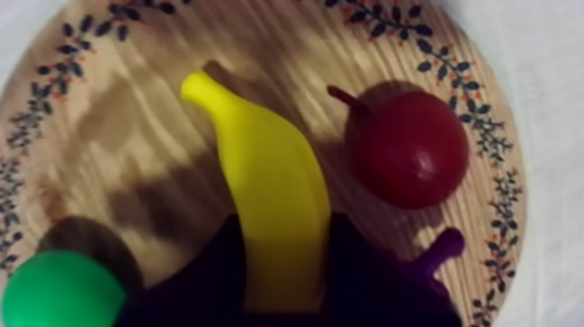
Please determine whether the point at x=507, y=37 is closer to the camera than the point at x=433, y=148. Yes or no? no
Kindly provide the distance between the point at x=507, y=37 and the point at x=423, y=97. about 86 mm
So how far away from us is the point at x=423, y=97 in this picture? about 123 mm
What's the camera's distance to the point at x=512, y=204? about 163 mm
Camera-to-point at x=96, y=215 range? about 151 mm
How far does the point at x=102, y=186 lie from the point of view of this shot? about 148 mm
